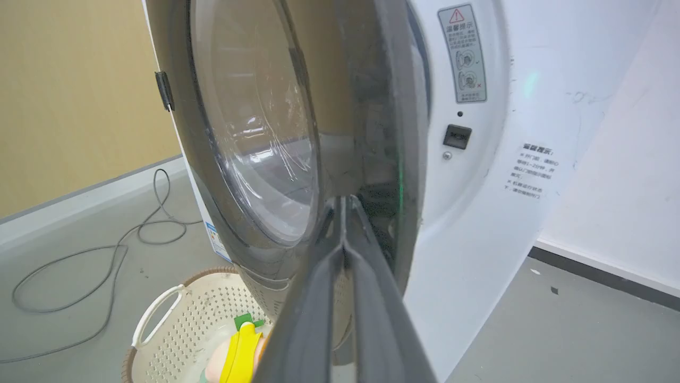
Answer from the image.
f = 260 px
Taking 40 centimetres as the threshold, is pixel 162,192 beyond it from the camera?
=> Yep
Where along the depth axis is pixel 540,361, counting from the camera?
=> Depth: 53 centimetres.
Pixel 601,51: less than 30 centimetres from camera?
=> Yep
What is the distance between the camera and pixel 243,349?
=> The depth is 46 centimetres.
What depth does the camera see pixel 525,115 at?
=> I'd estimate 21 centimetres.
